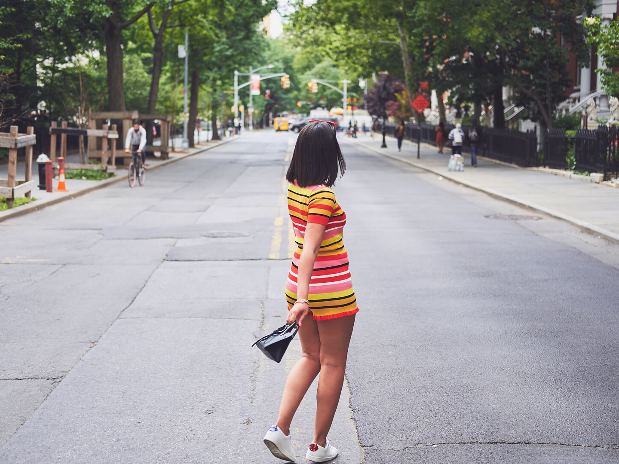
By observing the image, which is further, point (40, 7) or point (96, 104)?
point (96, 104)

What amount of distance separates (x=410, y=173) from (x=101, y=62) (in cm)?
1942

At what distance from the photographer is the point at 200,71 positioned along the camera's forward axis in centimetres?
4737

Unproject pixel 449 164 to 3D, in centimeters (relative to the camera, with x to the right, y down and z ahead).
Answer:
(499, -240, 2712)

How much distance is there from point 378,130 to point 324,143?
247ft

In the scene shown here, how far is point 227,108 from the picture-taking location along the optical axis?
79994 mm

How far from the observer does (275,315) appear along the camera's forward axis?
7286 mm

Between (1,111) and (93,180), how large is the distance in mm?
5461

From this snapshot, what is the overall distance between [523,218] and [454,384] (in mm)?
10096

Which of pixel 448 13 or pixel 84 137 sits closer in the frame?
pixel 448 13

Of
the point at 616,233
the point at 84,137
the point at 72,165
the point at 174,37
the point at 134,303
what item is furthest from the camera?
the point at 174,37

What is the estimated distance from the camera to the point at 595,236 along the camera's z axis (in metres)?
12.4

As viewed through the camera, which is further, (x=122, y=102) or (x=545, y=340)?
(x=122, y=102)

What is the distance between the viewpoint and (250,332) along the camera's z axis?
262 inches

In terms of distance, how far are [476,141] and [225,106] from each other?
52520 mm

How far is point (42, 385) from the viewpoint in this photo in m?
5.31

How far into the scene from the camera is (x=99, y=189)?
21.2 meters

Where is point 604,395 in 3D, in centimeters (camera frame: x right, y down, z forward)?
(196, 109, 504)

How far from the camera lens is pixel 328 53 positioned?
4611 cm

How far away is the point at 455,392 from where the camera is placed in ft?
16.8

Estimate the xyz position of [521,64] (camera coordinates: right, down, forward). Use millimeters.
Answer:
(7894, -6243, 28306)

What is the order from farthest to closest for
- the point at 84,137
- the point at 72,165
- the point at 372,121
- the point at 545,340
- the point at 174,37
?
the point at 372,121, the point at 174,37, the point at 84,137, the point at 72,165, the point at 545,340

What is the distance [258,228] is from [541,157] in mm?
17625
